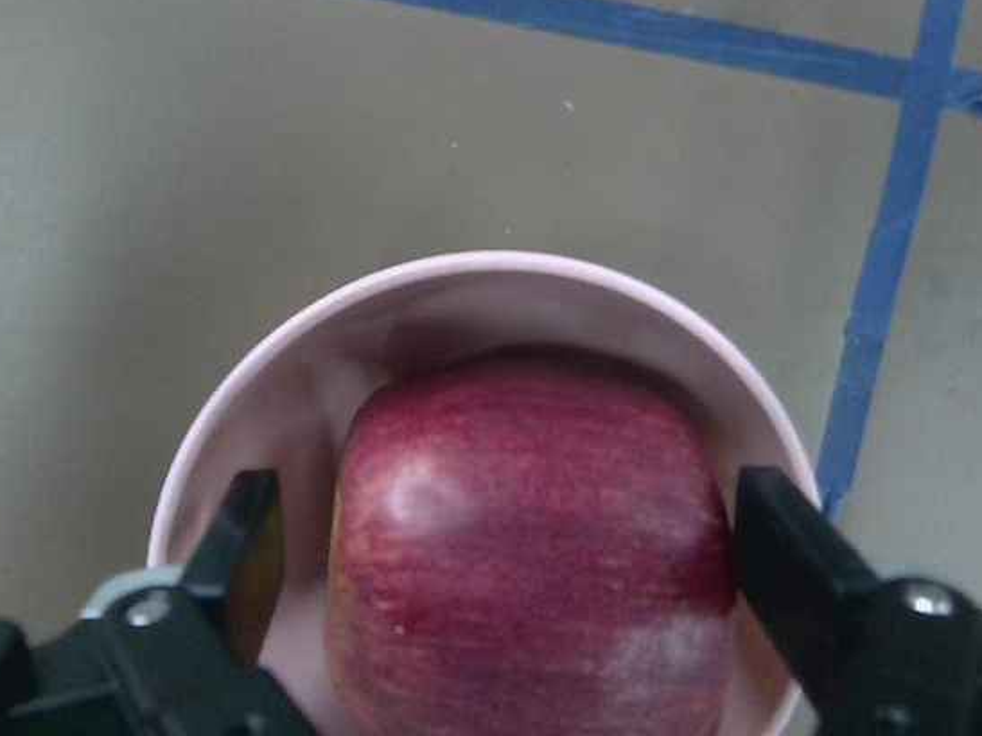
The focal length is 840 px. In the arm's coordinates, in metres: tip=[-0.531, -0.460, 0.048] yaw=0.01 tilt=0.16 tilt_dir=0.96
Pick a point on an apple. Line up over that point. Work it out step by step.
Apple: at (532, 573)
Spot straight below the gripper: (506, 505)
Gap right in the picture ≈ 0.001 m
Gap up in the picture ≈ -0.003 m
Picture right, in the arm's axes = (cos(yaw), sin(yaw)) = (cos(0.01), sin(0.01)) = (1.000, 0.010)
Picture up, in the arm's axes = (-sin(yaw), cos(yaw)) = (-0.010, 1.000)
Move = gap right × picture right + gap up × picture up = 0.001 × (1.000, 0.010) + (-0.003) × (-0.010, 1.000) = (0.001, -0.003) m
Target = tip + move = (-0.531, -0.460) + (0.001, -0.003) = (-0.530, -0.463) m
Length of the move = √(0.001² + (-0.003)²) = 0.003 m
Lined up before moving (within 0.02 m)? 0.003 < 0.02, so yes
